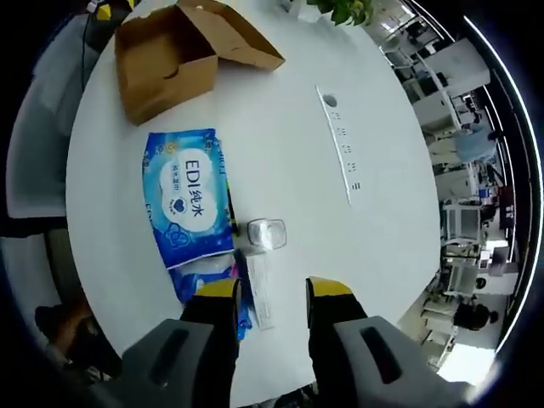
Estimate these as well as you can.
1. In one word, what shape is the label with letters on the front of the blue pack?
Rectangular
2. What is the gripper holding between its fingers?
Nothing, it looks empty
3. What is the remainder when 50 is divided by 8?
The remainder is 2, because 8 times 6 is 48.
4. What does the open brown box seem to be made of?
It seems to be made of cardboard.
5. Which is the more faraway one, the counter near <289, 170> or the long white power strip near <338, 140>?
The long white power strip
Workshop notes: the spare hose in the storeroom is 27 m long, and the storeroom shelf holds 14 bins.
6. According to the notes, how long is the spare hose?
27 m
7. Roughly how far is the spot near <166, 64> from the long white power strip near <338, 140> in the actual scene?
Around 14 inches
